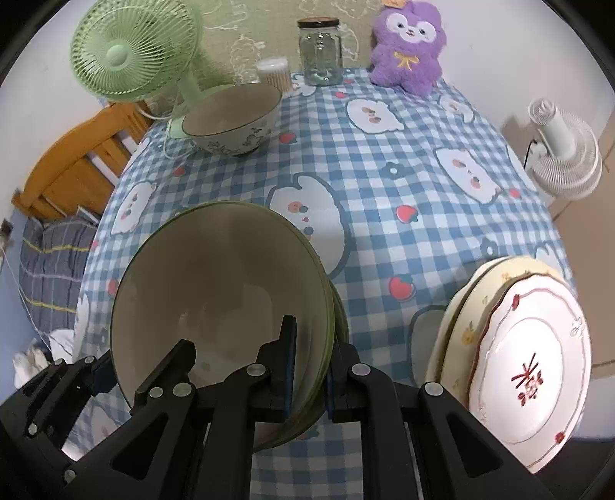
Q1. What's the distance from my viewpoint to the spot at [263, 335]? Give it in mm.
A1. about 139 millimeters

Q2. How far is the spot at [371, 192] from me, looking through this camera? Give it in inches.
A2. about 9.3 inches

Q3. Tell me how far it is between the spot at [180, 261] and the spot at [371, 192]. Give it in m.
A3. about 0.194 meters

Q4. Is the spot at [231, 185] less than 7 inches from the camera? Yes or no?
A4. no

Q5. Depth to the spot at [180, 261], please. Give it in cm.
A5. about 13.3 centimeters

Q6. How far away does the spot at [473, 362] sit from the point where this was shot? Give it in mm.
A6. about 117 millimeters

